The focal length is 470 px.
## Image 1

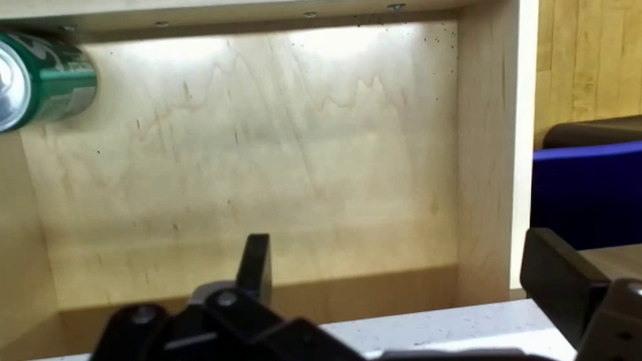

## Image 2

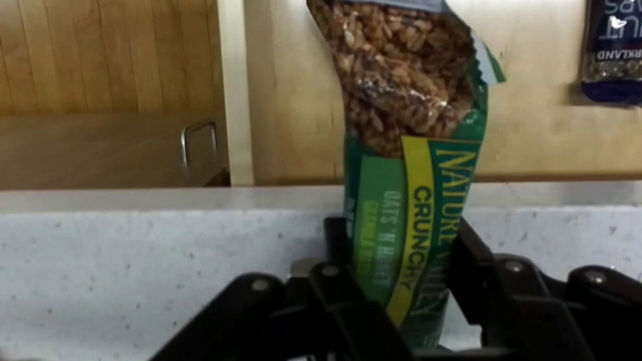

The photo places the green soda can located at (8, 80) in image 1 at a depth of 10 inches.
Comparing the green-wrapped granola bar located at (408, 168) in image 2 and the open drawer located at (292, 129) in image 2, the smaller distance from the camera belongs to the green-wrapped granola bar.
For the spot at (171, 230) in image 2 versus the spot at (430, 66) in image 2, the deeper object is the spot at (171, 230) in image 2.
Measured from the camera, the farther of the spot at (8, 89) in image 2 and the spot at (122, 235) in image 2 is the spot at (8, 89) in image 2.
